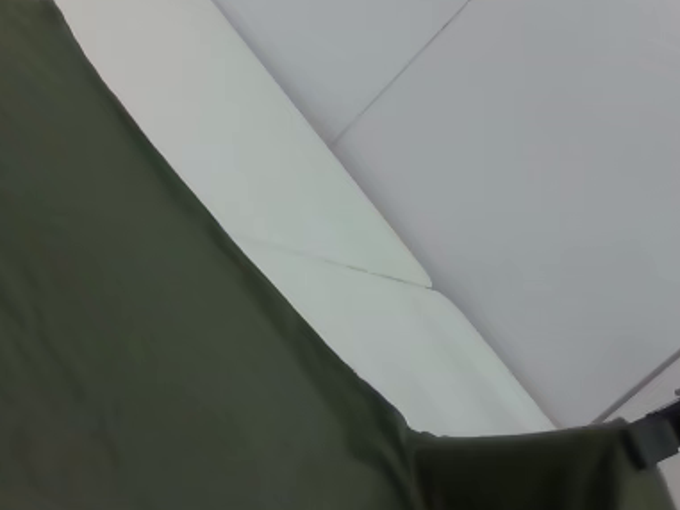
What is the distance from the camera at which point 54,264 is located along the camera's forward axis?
52.2 centimetres

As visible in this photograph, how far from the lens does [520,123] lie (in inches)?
41.81

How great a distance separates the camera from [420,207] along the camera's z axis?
1.099 meters

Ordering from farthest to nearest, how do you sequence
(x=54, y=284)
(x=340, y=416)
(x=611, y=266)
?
(x=611, y=266) → (x=340, y=416) → (x=54, y=284)

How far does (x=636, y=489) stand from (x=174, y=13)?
2.306 ft

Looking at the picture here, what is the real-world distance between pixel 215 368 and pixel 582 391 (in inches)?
20.39

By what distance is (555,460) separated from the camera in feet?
1.885

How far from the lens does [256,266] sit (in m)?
0.698

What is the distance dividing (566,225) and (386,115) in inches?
9.01

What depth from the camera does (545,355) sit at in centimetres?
101.5

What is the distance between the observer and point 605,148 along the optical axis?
3.341 ft

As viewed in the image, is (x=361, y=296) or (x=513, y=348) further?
(x=513, y=348)

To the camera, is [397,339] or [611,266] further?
[611,266]

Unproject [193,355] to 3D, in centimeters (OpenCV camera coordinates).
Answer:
(-7.6, 5.2, 56.0)

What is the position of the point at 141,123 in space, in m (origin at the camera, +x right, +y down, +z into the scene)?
(-0.141, -0.094, 0.766)

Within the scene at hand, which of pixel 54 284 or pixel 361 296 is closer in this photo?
pixel 54 284

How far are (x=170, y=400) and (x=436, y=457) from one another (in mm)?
187

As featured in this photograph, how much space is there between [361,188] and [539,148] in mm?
191

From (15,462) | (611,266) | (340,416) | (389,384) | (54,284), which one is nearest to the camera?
(15,462)

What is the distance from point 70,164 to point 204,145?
0.223m

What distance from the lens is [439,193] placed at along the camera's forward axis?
3.582 ft

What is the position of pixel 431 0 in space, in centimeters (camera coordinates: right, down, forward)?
(9.4, -26.3, 112.6)

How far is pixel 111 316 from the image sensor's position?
0.526 meters
